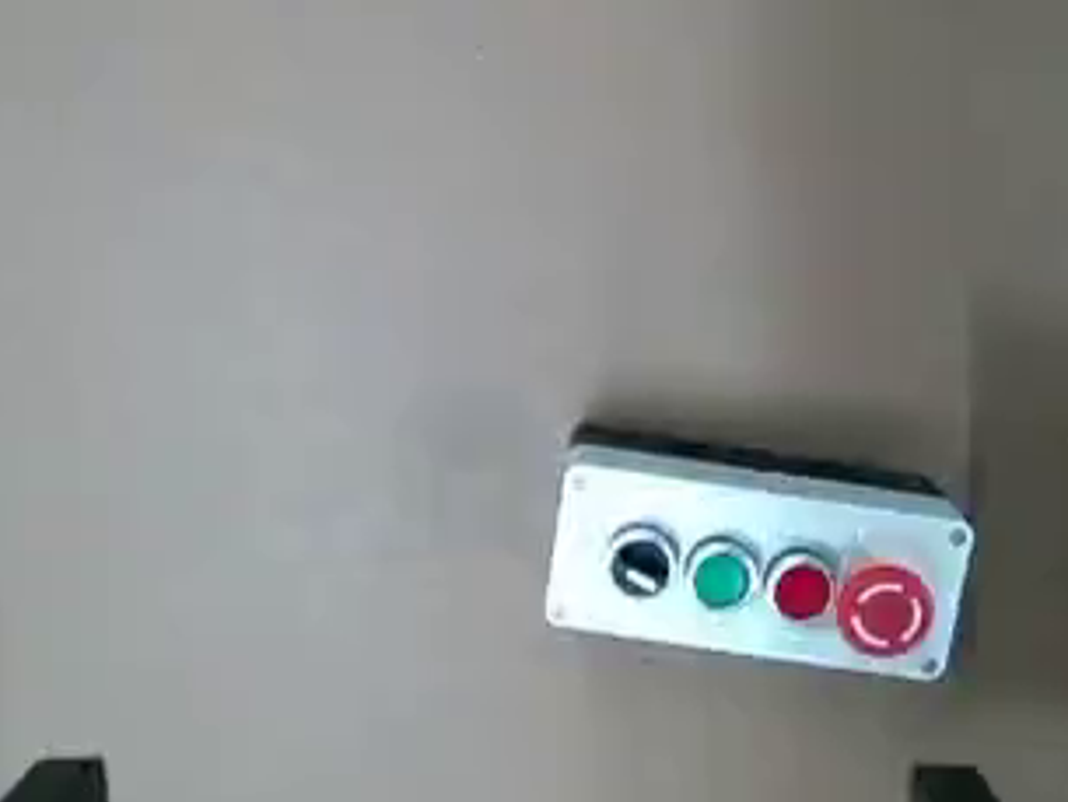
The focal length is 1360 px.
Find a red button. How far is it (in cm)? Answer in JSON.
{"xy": [884, 607], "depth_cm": 54.4}
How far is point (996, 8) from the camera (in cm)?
58.5
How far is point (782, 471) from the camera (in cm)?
60.2
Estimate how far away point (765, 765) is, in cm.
65.2
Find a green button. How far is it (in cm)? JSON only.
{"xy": [719, 579], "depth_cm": 55.3}
